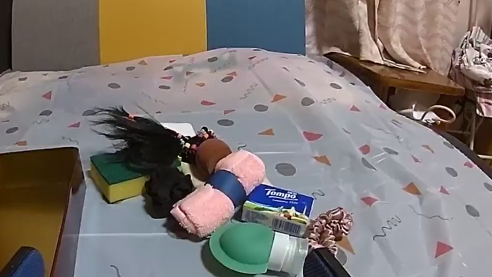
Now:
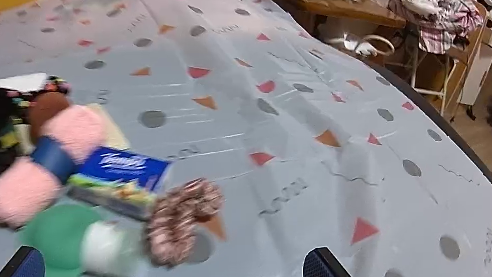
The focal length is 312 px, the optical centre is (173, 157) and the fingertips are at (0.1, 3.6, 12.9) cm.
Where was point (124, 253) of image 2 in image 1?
[298, 255]
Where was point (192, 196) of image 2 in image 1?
[335, 219]
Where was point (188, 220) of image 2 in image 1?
[331, 237]
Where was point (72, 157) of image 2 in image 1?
[243, 188]
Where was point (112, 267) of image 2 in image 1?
[286, 266]
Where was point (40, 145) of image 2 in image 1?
[218, 177]
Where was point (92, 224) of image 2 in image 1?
[273, 233]
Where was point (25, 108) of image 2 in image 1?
[188, 149]
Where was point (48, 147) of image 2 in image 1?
[226, 178]
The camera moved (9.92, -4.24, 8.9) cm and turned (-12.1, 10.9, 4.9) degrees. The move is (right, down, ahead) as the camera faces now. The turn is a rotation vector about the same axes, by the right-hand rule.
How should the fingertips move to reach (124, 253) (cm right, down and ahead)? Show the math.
In image 1: (298, 255)
Lens distortion: too large to triangulate
Depth by eye ≈ 19.6 cm
Right of the camera ≈ -3.2 cm
Down from the camera ≈ 6.3 cm
From the fingertips = (right, down, depth) - fingertips = (-3.2, 6.3, 19.6) - (0.1, 3.6, 12.9) = (-3.3, 2.7, 6.7) cm
Would closing now pinch that exact spot? no
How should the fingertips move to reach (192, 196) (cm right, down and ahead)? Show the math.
In image 1: (335, 219)
Lens distortion: too large to triangulate
Depth by eye ≈ 24.1 cm
Right of the camera = (x - centre x) · depth / focal length = (192 - 173) · 24.1 / 312 = 1.5 cm
Down from the camera = (y - centre y) · depth / focal length = (196 - 157) · 24.1 / 312 = 3.0 cm
From the fingertips = (right, down, depth) - fingertips = (1.5, 3.0, 24.1) - (0.1, 3.6, 12.9) = (1.4, -0.6, 11.2) cm
Would closing now pinch that exact spot? no
